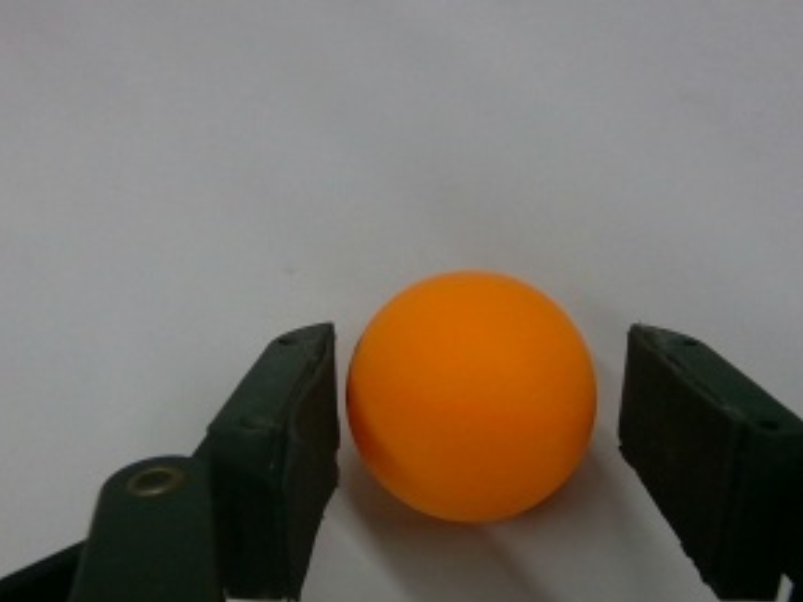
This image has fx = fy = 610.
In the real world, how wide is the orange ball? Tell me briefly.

Maybe 0.034 m.

